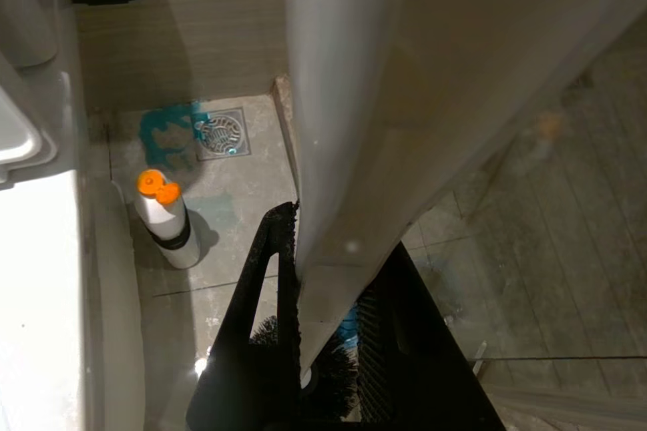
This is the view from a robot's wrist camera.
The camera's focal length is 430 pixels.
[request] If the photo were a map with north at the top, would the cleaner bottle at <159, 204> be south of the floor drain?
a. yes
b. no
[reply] a
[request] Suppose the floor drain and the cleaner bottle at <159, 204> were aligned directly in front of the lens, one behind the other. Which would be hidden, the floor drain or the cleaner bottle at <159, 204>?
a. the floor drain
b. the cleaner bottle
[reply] a
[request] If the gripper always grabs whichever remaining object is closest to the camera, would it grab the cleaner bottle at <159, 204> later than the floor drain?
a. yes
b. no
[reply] b
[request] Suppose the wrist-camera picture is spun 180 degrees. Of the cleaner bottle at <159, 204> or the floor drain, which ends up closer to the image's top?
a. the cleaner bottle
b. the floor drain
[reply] a
